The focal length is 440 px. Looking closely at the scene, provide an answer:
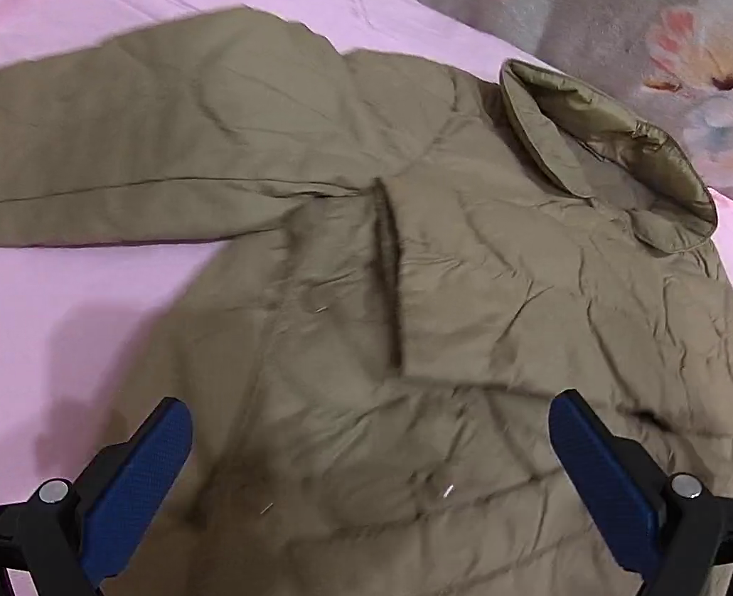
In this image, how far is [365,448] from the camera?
168mm

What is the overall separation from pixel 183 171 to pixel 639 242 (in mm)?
361

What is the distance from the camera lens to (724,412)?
0.271m

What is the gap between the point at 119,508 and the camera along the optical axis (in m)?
0.071

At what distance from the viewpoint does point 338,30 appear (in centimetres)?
31.7

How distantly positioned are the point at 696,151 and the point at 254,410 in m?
0.659

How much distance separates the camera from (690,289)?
0.331 metres

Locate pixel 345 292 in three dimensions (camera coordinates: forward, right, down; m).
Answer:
(0.202, -0.009, -0.002)

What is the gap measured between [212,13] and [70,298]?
0.193m

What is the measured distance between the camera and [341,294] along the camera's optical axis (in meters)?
0.201

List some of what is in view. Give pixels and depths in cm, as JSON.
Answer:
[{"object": "olive quilted jacket", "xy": [440, 376], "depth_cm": 19.6}]

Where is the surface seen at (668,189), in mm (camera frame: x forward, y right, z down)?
(349, 301, -102)

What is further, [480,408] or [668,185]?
[668,185]

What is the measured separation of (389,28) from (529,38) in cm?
20.8

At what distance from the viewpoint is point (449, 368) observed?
0.200m

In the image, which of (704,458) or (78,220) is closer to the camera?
(78,220)

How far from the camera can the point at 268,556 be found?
0.134 meters

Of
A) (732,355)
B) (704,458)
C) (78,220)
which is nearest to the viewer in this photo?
(78,220)
